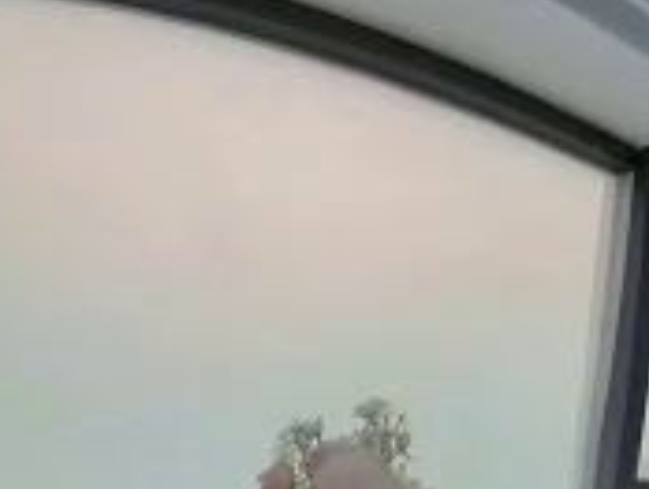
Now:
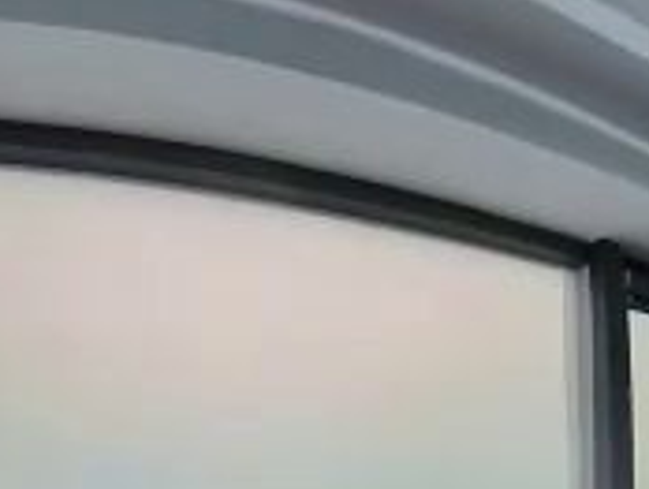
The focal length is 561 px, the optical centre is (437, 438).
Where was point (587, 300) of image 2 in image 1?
[627, 208]
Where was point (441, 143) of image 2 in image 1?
[505, 16]
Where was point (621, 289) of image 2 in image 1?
out of view
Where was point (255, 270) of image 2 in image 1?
[287, 127]
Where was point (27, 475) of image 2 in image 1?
[25, 324]
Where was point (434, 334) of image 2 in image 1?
[467, 219]
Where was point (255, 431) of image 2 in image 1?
[271, 297]
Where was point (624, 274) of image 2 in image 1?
out of view
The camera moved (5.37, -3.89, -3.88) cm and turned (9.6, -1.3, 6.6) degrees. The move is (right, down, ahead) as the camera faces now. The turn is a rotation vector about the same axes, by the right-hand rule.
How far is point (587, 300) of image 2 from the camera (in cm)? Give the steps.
In image 1: (627, 208)
Lens distortion: too large to triangulate
Depth ≈ 143.0 cm
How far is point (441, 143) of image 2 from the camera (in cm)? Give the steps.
In image 1: (505, 16)
Lens distortion: too large to triangulate
Depth ≈ 101.3 cm
